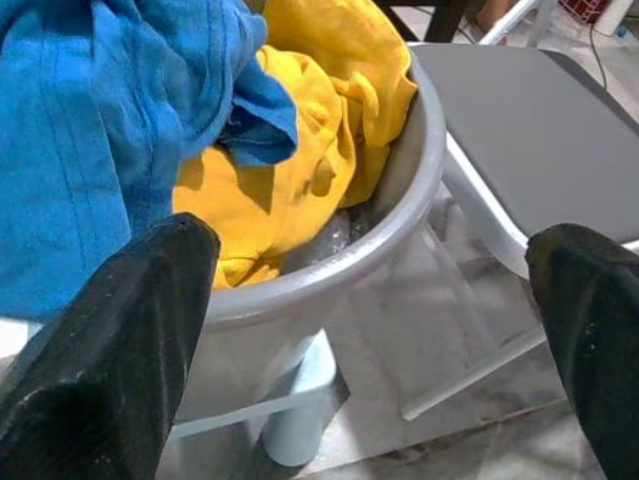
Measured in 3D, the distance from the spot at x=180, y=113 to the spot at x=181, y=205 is 4.3 cm.
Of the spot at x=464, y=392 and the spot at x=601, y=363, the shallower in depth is the spot at x=601, y=363.
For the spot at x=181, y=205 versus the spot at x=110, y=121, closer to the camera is the spot at x=110, y=121.
